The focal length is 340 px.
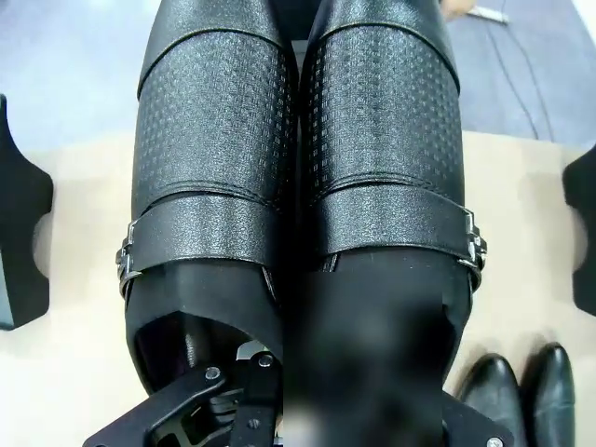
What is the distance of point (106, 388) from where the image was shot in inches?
11.75

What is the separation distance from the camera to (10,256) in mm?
259

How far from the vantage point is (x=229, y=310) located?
0.329 ft

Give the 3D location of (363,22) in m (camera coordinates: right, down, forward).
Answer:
(0.027, -0.083, 0.117)

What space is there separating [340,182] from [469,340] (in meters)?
0.272

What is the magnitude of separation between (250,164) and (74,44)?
206.3 cm

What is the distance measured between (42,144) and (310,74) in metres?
1.808

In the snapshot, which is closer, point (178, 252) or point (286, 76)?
point (178, 252)

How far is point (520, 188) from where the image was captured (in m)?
0.317

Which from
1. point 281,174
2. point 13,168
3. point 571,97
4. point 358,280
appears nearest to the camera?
point 358,280

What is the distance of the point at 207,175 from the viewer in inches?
4.24

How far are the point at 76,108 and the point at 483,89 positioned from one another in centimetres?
188.7

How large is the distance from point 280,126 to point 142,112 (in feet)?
0.192

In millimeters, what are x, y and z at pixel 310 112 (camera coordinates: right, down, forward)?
(5, -46, 127)

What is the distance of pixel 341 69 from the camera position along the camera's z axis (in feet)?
0.389

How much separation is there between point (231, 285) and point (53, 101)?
1917 millimetres

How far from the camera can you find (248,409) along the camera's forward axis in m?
0.085

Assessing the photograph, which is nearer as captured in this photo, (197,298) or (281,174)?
(197,298)

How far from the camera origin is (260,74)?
118mm

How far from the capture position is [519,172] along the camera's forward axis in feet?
1.051

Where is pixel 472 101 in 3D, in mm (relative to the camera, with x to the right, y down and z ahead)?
(728, -527, 1207)

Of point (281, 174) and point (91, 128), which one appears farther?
point (91, 128)

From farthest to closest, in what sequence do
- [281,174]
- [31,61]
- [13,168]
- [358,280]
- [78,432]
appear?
[31,61] > [78,432] > [13,168] > [281,174] > [358,280]
